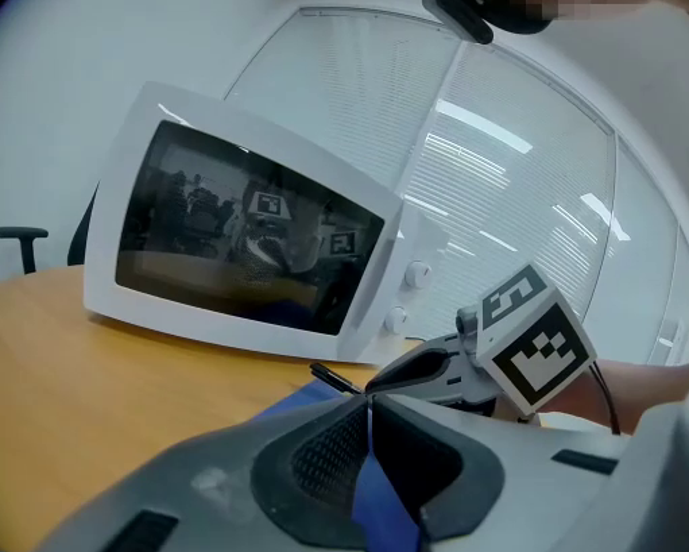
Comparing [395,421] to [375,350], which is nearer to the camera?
[395,421]

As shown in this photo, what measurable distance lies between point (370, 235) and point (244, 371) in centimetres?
21.5

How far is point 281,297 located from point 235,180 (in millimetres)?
129

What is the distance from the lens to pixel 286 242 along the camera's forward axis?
0.213 m

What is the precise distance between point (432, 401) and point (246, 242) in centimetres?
22.1

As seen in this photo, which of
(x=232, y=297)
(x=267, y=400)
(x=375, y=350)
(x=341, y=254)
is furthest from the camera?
(x=375, y=350)

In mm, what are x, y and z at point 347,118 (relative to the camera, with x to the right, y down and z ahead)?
(-1, -682, 775)

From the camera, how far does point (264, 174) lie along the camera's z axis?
18.6cm

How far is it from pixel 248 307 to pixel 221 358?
0.071 meters

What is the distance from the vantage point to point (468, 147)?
0.692 m

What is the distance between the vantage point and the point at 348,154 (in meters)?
0.776

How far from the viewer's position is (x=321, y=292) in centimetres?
24.2

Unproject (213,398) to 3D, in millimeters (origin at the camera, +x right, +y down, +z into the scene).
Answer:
(-120, 106, 149)

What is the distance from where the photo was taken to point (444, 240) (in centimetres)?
29.4

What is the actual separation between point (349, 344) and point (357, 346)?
0.041ft

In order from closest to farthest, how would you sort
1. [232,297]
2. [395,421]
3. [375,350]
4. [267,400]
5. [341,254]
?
[395,421]
[267,400]
[232,297]
[341,254]
[375,350]

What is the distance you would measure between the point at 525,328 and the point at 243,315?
246 mm

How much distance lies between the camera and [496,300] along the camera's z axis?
0.131 m

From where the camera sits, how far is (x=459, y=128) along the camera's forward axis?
0.695m

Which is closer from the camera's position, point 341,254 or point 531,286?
point 531,286

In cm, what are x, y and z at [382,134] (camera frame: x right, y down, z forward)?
(14.3, -58.7, 75.1)

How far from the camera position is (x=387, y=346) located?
0.302 metres
